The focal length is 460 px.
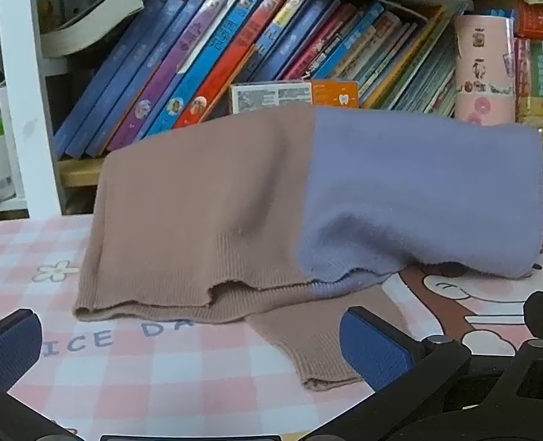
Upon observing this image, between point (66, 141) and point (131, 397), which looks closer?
point (131, 397)

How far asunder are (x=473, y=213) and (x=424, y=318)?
0.309 ft

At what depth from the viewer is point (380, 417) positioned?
0.069m

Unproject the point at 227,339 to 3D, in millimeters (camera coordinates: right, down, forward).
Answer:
(-24, 69, 260)

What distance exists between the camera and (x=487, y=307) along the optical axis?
27.8 centimetres

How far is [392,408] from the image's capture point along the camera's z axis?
7.2 cm

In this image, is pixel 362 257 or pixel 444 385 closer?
pixel 444 385

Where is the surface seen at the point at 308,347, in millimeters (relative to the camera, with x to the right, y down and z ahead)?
(21, 67, 240)

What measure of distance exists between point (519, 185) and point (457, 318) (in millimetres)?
118

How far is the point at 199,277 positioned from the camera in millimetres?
291

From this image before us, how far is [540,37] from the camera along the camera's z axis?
596mm

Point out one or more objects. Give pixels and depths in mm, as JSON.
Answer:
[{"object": "knitted sweater", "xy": [254, 206], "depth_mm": 332}]

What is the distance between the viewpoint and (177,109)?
0.529 m

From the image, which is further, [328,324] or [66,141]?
[66,141]

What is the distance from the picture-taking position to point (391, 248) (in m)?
0.308

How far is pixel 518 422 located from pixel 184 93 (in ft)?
1.701

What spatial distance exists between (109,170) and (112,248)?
0.271 ft

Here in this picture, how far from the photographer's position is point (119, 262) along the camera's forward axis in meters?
0.331
